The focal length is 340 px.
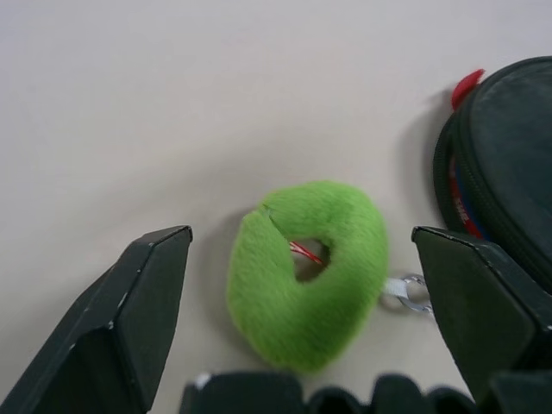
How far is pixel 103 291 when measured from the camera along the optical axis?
0.210 ft

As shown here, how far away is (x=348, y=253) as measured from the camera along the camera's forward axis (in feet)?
0.405

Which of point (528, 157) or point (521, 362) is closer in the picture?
point (521, 362)

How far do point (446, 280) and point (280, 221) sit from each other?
0.199 ft

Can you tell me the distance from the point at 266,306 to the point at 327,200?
0.046 metres

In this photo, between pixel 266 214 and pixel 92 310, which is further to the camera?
pixel 266 214

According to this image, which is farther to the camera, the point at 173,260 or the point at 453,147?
the point at 453,147

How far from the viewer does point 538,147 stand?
0.487 ft

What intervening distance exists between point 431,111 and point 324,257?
0.114 m

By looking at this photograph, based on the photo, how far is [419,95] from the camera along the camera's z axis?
197 millimetres

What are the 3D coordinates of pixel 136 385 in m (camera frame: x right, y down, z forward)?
(-0.027, 0.034, 0.064)

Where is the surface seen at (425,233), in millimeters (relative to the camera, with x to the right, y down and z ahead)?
(44, 8, 101)

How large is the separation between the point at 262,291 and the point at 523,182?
0.115 m

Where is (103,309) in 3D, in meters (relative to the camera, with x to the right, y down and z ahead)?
(-0.031, 0.018, 0.060)

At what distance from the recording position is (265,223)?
0.416ft

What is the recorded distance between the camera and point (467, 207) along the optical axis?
0.147 meters

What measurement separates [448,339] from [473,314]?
0.048 feet

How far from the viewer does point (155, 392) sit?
2.84 inches

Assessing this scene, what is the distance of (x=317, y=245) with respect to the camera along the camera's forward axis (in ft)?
0.460

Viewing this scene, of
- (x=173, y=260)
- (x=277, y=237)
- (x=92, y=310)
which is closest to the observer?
(x=92, y=310)

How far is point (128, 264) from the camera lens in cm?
7.0

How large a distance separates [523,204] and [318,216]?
82mm

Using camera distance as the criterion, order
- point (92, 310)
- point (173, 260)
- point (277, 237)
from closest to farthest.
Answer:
point (92, 310)
point (173, 260)
point (277, 237)
